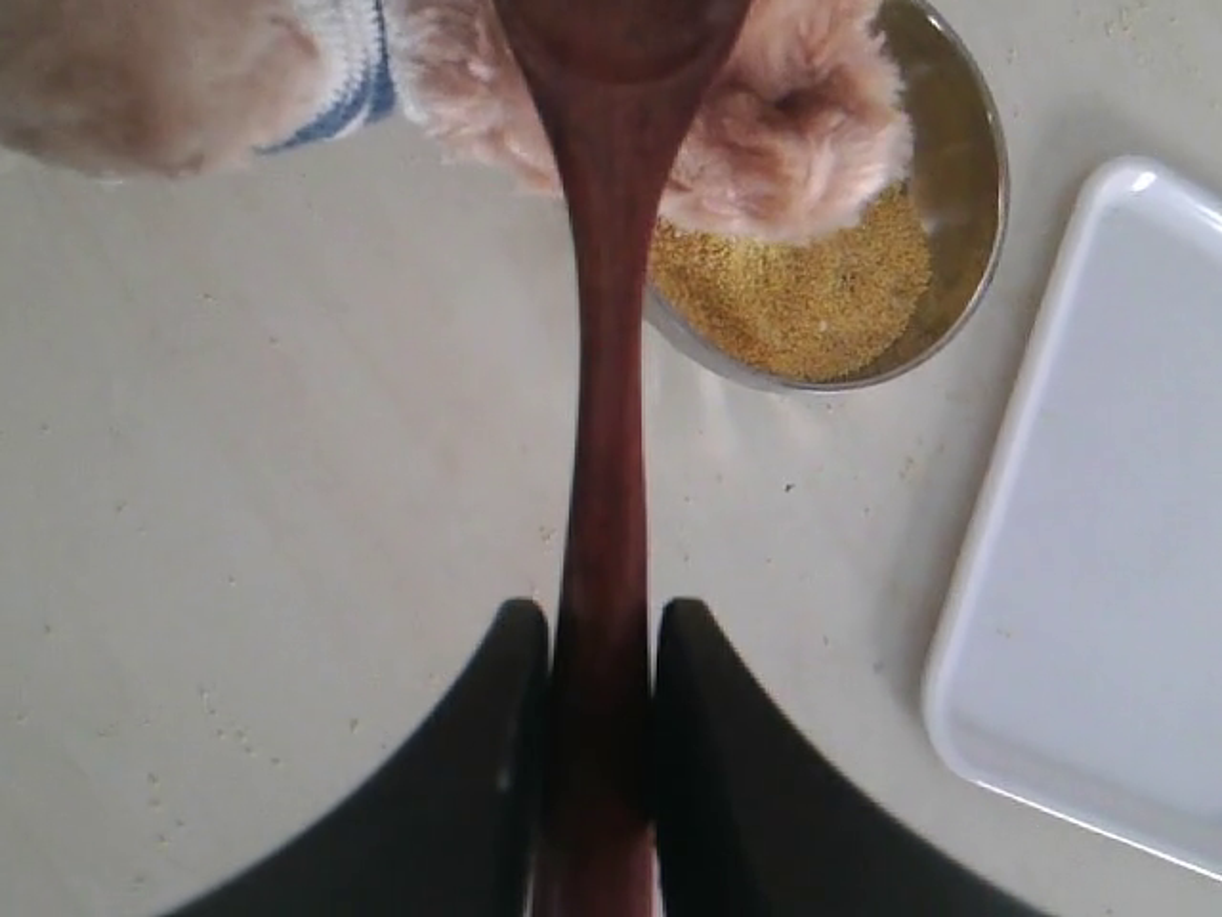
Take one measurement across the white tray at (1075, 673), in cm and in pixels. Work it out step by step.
Physical span ~ 24.0 cm
Edges: (1073, 216), (1073, 820)
Apparent span = 820 - 216 = 604 px
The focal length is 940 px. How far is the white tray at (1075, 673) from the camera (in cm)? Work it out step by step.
Distance from the camera = focal length * physical span / apparent span = 940 * 24.0 / 604 = 37.4 cm
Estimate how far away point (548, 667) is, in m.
0.101
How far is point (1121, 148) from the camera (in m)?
0.403
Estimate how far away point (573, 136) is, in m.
0.125
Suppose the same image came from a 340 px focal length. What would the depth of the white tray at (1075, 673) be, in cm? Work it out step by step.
Distance from the camera = focal length * physical span / apparent span = 340 * 24.0 / 604 = 13.5 cm
